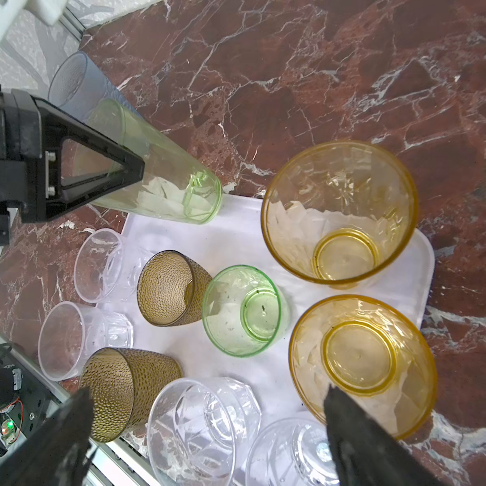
Robot, how far are your fingertips from the tray at (222,244)? Report lengths in inches. Roughly is fine.
=> About 10 in straight-line.
